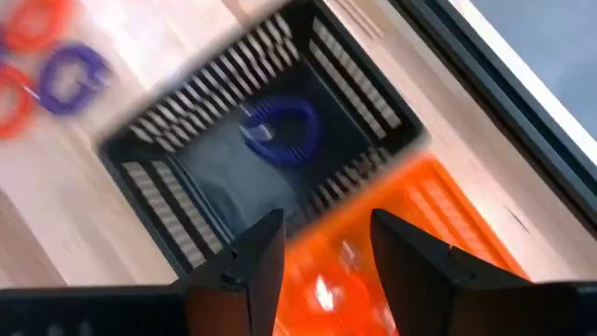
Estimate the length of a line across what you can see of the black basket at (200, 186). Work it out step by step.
Actual span ≈ 15.5 cm
Edges: (144, 224), (371, 61)
Span in the image = √((371 − 144)² + (224 − 61)²) = 279 px
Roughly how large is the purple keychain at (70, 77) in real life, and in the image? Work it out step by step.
Actual span ≈ 5.9 cm
Edges: (42, 106), (96, 52)
Span in the image = √((96 − 42)² + (106 − 52)²) = 76 px
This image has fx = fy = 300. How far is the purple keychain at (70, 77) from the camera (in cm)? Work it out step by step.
Distance from the camera = focal length × actual span / span in the image = 300 × 5.9 / 76 = 23.3 cm
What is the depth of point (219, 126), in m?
0.218
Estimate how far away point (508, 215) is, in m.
0.204
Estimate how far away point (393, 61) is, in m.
0.217
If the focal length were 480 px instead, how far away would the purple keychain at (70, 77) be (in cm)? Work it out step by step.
Distance from the camera = focal length × actual span / span in the image = 480 × 5.9 / 76 = 37.3 cm
